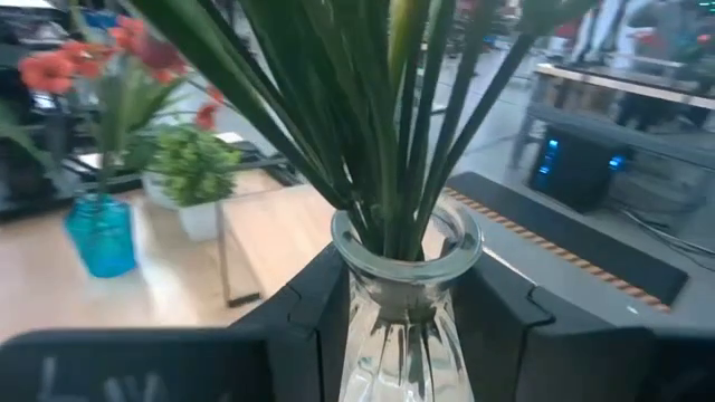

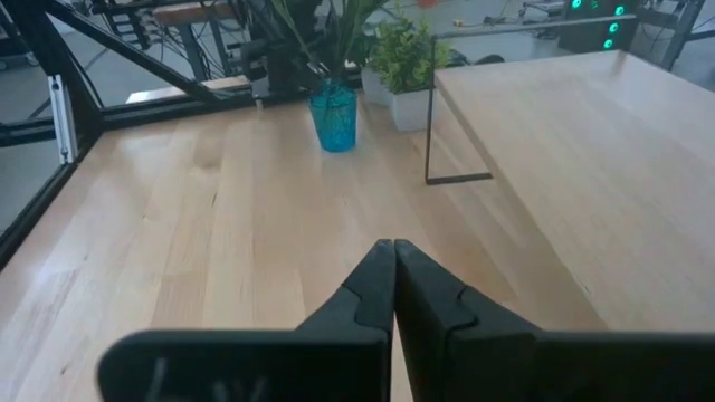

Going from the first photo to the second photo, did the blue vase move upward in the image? yes
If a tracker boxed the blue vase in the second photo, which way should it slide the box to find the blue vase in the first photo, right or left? left
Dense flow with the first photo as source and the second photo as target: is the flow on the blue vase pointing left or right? right
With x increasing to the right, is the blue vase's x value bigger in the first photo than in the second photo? no
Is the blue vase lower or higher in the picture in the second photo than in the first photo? higher
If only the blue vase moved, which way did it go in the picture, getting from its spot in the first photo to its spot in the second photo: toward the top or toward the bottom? toward the top
